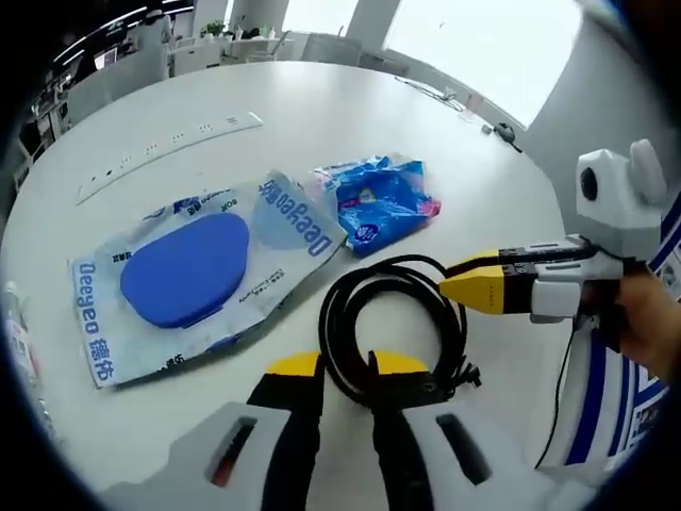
Input: How far off is the white table at 319,117 from whoever took this picture? A rough figure will do.
Output: 32 centimetres.
Input: Is the camera closer to the blue tissue pack at 378,200 than to the wipes pack at 186,272?
Output: No.
Input: Tell me the distance between the camera and pixel 292,261. A rough figure will do.
Output: About 14 centimetres.
Input: Which of pixel 334,373 and pixel 405,315 is at the greater distance from the camera?
Output: Probably pixel 405,315.
